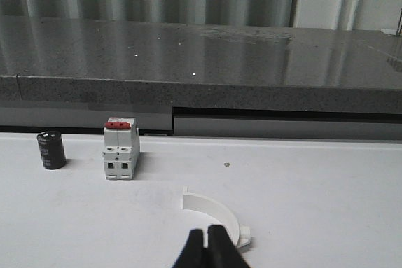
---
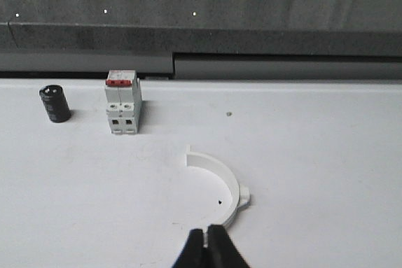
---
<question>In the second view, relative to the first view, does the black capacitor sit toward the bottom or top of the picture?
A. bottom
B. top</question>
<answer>B. top</answer>
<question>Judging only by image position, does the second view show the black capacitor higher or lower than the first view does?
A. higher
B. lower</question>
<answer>A. higher</answer>
